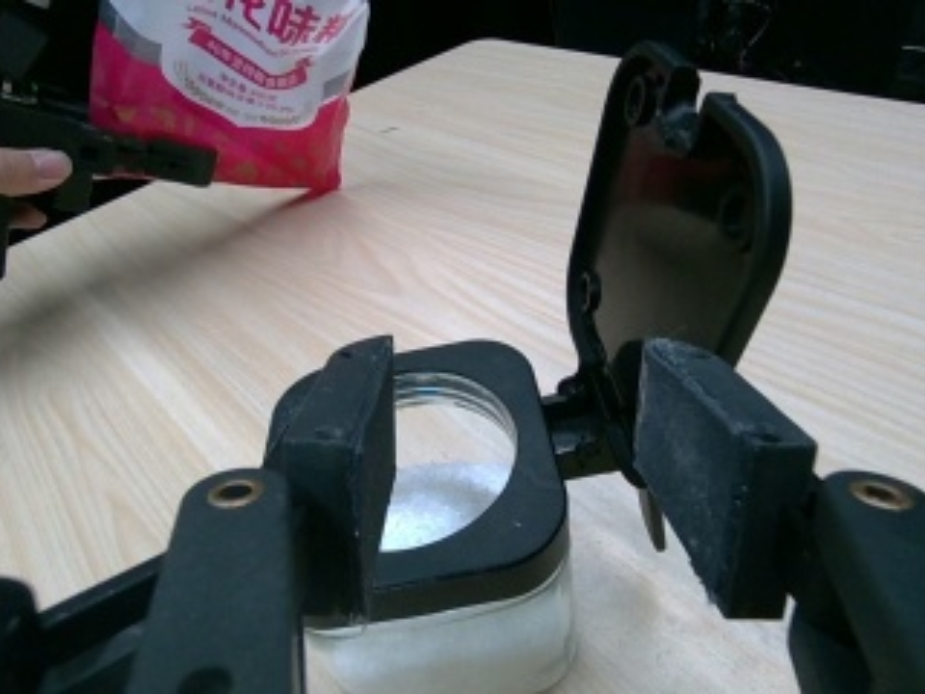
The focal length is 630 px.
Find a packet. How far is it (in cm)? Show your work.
Pixel: (221, 73)
Endpoints: (94, 81), (345, 95)
Size in the image = sqrt((345 - 94)^2 + (95 - 81)^2) = 251 px
Real size ≈ 13.5 cm
Depth = focal length * real size / size in the image = 630 * 13.5 / 251 = 33.9 cm
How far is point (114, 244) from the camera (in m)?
0.441
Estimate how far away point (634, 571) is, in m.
0.210
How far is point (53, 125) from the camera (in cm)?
31.2
